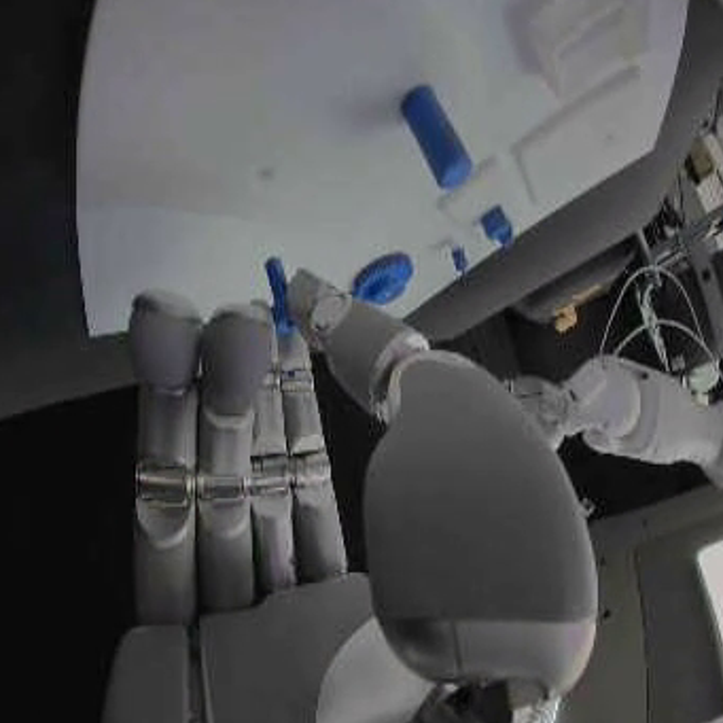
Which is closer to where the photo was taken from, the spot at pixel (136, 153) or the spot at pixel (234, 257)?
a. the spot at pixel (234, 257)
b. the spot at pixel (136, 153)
b. the spot at pixel (136, 153)
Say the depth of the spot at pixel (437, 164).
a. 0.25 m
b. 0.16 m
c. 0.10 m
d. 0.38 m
c. 0.10 m
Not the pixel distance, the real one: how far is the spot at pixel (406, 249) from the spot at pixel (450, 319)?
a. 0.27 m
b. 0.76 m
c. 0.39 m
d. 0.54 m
c. 0.39 m
